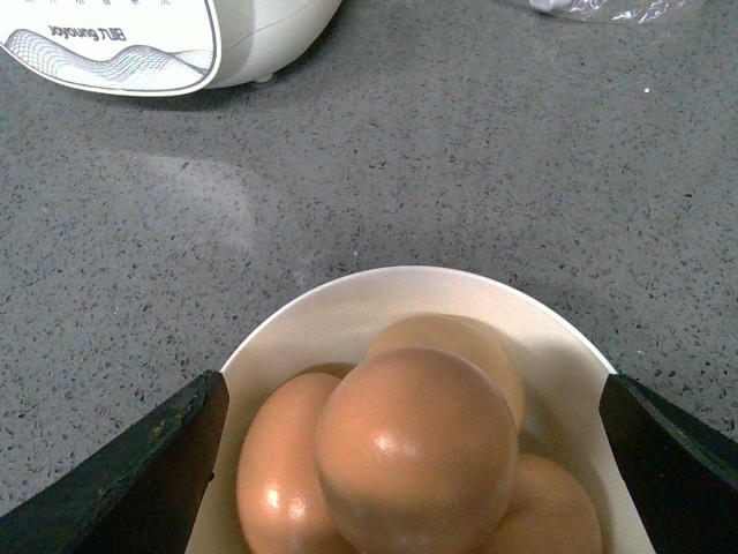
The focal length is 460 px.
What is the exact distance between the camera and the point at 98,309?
20.8 centimetres

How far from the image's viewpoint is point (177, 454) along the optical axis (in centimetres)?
7.9

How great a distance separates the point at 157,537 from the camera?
0.07 meters

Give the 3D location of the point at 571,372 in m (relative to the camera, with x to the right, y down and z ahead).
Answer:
(0.057, 0.025, 0.129)

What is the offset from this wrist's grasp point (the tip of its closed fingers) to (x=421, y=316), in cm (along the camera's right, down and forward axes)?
(0.8, -1.2, 4.0)

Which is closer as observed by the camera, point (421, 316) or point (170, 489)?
point (170, 489)

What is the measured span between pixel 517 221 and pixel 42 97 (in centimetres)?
32.1

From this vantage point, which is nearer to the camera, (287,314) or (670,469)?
(670,469)

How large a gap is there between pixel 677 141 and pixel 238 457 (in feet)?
0.81

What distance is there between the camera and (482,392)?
0.09 metres

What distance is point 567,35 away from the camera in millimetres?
287

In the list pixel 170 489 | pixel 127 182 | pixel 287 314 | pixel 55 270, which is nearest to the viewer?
pixel 170 489

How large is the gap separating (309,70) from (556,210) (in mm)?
180

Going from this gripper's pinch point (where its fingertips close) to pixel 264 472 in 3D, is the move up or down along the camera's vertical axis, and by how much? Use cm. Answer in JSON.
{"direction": "down", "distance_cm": 2.8}

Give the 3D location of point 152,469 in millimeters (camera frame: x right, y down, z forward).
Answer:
(-34, 29, 72)

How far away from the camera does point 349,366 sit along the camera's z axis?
151 mm

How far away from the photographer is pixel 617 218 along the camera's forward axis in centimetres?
20.7

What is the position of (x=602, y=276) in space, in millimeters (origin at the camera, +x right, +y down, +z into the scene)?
(97, -3, 192)

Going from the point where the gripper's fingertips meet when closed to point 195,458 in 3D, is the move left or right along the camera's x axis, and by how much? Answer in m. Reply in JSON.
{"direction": "left", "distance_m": 0.041}

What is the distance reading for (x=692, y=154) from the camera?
22.4cm

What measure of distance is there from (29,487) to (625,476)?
196 mm

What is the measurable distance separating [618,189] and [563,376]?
127 mm

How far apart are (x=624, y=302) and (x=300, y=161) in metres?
0.17

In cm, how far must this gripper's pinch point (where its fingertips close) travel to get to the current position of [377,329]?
4.9

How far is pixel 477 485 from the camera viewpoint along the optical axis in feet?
0.28

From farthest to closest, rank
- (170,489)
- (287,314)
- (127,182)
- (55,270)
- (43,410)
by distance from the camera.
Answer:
(127,182) → (55,270) → (43,410) → (287,314) → (170,489)
